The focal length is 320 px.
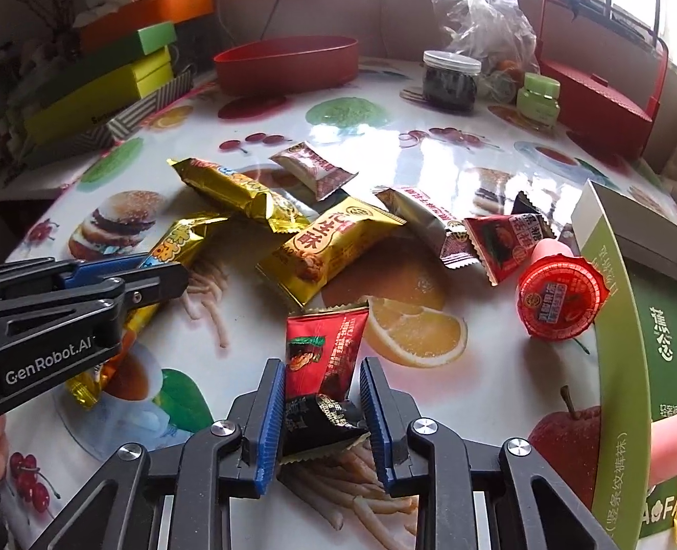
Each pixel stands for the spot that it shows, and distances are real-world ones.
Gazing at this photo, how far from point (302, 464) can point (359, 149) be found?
0.23 metres

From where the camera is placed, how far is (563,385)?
11.6 cm

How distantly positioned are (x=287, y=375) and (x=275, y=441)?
0.03 m

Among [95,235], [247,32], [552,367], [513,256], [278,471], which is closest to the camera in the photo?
[278,471]

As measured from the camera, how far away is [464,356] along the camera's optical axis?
131 millimetres

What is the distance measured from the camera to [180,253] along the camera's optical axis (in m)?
0.15

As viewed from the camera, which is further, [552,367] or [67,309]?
[552,367]

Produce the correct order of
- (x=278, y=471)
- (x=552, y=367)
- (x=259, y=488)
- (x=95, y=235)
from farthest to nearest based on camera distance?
(x=95, y=235) → (x=552, y=367) → (x=278, y=471) → (x=259, y=488)

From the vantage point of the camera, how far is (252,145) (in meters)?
0.26

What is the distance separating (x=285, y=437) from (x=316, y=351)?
0.03 meters

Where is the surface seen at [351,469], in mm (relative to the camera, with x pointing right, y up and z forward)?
(6, -74, 103)

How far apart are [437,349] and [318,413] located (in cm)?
6.5

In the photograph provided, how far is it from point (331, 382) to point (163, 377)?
8.4 cm

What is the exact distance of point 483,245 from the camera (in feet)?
0.50

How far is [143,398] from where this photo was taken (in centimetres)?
12.0

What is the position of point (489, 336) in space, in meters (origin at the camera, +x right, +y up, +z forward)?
(0.072, -0.029, 0.136)

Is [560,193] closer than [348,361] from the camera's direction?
No

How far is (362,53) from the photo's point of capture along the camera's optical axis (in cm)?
50.7

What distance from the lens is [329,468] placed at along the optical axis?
104 mm

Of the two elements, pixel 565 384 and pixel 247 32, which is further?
pixel 247 32

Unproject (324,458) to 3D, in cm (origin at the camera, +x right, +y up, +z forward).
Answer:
(-0.5, -7.1, 10.6)

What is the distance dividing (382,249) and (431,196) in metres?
0.06

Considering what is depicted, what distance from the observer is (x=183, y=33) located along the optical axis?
42.8cm
